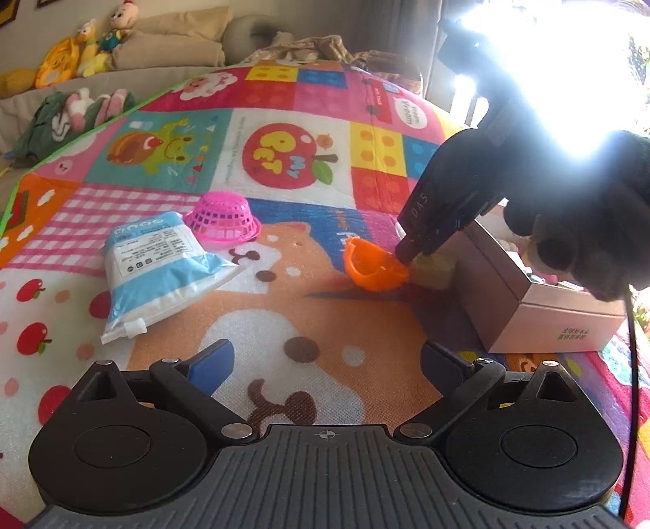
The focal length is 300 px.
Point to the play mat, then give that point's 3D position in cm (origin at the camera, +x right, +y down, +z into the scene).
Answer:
[292,134], at (-5.3, -21.3, 44.5)

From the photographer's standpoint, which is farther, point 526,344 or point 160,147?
point 160,147

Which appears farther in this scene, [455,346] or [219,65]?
[219,65]

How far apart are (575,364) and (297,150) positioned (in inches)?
17.91

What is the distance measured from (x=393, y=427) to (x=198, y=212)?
0.797 ft

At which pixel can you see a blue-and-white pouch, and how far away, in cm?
[156,268], 16.0 cm

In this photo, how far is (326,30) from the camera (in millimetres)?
1011

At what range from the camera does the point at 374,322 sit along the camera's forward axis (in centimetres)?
22.0

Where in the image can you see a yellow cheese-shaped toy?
(433, 273)

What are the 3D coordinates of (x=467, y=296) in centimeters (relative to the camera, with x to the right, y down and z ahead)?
(12.4, 2.4, 24.6)

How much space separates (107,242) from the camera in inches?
6.61

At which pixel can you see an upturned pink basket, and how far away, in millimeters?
(223, 217), 263 millimeters

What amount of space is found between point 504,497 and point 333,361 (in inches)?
5.93

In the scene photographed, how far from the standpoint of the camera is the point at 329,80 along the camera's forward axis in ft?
1.718

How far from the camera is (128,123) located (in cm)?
39.6

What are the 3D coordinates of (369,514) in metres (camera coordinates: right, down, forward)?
(0.007, 0.040, 0.038)

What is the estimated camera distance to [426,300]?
0.253m

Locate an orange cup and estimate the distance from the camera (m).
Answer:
(375,267), 0.241 m

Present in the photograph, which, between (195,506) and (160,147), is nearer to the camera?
(195,506)

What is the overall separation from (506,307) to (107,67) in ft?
4.593

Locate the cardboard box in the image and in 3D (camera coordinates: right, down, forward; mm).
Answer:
(544, 321), at (172, 41, 191)

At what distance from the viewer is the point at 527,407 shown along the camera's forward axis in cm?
6.0

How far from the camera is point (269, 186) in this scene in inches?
15.73
